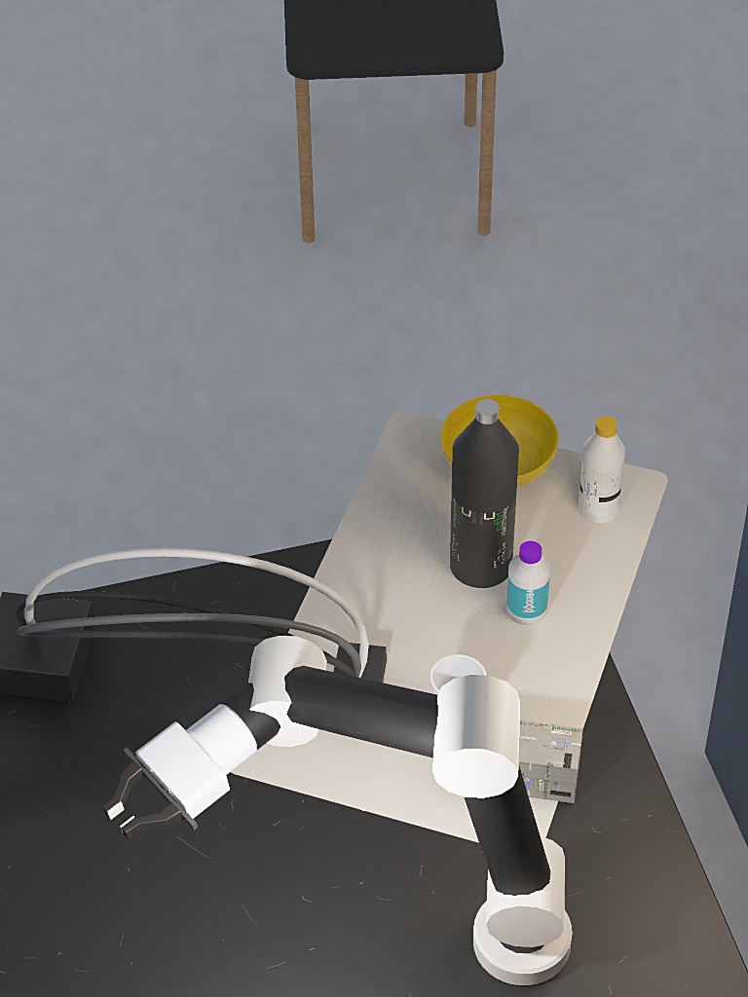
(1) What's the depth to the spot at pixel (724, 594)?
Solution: About 398 centimetres from the camera.
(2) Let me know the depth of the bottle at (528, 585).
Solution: Maybe 288 centimetres.
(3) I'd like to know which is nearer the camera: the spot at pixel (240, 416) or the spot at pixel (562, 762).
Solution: the spot at pixel (562, 762)
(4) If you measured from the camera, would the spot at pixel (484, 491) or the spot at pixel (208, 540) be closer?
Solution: The spot at pixel (484, 491).
